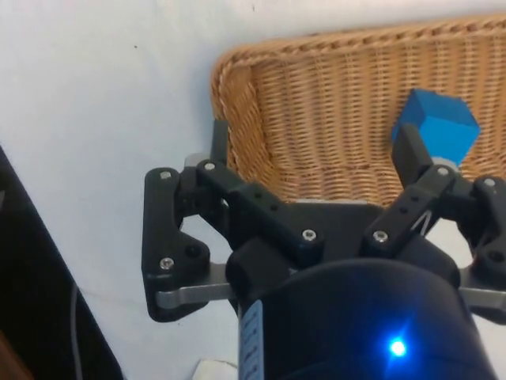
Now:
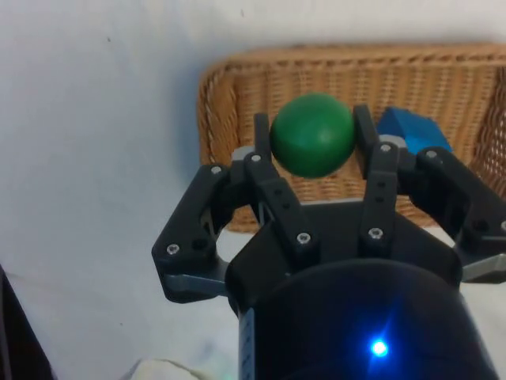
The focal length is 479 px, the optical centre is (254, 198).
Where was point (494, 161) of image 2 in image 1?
out of view
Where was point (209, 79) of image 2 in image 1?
[219, 72]
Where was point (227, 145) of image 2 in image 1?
[252, 139]
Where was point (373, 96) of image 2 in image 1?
[395, 80]
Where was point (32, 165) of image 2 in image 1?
[82, 171]
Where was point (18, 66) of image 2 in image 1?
[61, 79]
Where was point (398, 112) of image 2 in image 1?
[423, 94]
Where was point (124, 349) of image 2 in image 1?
[182, 350]
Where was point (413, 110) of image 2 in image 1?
[441, 91]
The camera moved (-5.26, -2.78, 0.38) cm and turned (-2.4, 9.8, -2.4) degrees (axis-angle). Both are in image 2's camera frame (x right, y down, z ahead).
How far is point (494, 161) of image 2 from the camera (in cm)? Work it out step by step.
Same point in image 1: out of view, so can't triangulate
Depth by eye ≈ 46.6 cm
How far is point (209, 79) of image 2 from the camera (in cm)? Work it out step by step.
Same point in image 1: (219, 72)
Lens distortion: small
Without the rotation = (219, 72) rotated by (2.4, -9.8, 2.4) degrees = (140, 43)
Disparity in x = 140 - 209 = -69 px
Pixels from centre = 140 - 254 = -114 px
Depth = (focal length · move right - pixels from centre · move ahead) / disparity = (479 · (-5.26) - (-114) · 0.38) / (-69) = (-2519.54 - (-43.32)) / (-69) = -2476.22 / (-69) = 35.9 cm
